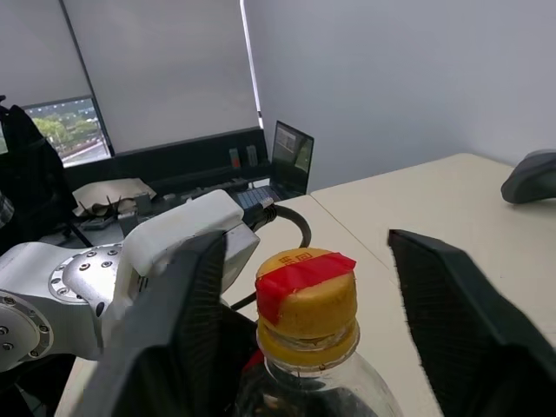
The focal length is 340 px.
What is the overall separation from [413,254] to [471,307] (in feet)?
0.079

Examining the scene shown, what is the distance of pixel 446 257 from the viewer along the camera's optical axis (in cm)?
7.6

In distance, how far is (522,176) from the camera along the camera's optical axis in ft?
1.525

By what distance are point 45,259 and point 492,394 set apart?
21.5cm

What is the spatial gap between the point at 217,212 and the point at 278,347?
0.052 m

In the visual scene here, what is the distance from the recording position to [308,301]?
0.076 meters

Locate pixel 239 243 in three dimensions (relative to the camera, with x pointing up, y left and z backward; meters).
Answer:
(-0.012, 0.012, -0.119)

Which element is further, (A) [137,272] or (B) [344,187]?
(B) [344,187]

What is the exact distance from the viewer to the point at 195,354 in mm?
73

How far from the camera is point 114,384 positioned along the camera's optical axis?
5.7cm

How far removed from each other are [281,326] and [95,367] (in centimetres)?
3.9

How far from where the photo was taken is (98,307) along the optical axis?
0.556 ft

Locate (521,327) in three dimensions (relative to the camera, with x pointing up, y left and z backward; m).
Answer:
(-0.021, -0.044, -0.061)

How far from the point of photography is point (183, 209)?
0.115 meters

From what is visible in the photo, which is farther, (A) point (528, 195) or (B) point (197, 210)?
(A) point (528, 195)

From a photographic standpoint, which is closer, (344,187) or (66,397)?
(66,397)

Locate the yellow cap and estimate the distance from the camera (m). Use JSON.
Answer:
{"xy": [304, 300], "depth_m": 0.076}

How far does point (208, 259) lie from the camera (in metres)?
0.087
